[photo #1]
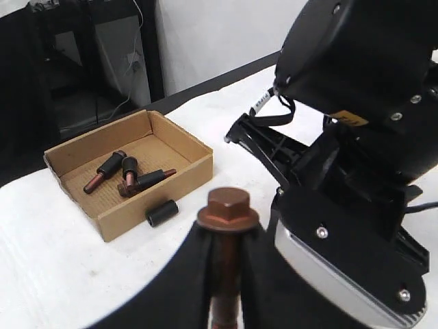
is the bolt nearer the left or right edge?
Right
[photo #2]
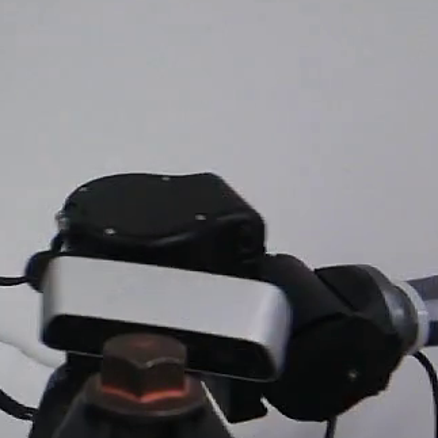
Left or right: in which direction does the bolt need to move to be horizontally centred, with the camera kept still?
Right
